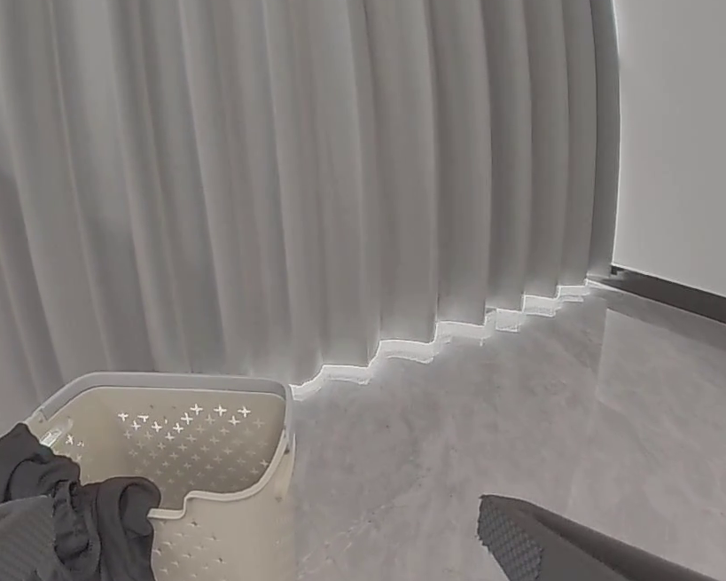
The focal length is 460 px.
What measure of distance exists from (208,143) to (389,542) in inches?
35.57

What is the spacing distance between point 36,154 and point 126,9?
1.248ft

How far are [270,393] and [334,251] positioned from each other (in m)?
0.644

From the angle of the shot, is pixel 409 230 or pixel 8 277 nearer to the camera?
pixel 8 277

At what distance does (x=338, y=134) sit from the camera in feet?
3.758

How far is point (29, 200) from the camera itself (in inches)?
31.44

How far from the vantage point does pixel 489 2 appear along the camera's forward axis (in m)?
1.289

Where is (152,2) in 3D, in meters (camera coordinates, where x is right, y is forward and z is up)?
(-0.450, 0.845, 0.654)

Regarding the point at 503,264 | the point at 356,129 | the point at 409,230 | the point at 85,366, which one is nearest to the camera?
the point at 85,366

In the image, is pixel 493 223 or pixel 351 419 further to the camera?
pixel 493 223

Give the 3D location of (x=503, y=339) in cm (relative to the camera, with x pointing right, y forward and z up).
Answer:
(48.0, 156.6, -16.4)

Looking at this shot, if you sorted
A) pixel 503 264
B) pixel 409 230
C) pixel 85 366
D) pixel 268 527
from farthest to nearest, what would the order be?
pixel 503 264 > pixel 409 230 > pixel 85 366 > pixel 268 527

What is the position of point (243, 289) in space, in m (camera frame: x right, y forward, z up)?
(-0.301, 1.137, 0.002)

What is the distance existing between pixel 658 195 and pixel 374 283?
4.076ft

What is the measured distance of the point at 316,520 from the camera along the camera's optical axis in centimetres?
83.9

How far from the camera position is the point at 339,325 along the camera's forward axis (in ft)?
4.361

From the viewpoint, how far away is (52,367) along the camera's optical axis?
0.939 meters

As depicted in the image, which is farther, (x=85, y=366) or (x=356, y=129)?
(x=356, y=129)

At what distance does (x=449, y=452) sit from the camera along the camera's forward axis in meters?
1.030

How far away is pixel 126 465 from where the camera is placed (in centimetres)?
72.3

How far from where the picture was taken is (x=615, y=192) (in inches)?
71.62

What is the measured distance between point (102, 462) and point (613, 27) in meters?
2.161

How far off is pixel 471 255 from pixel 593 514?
86.7 centimetres
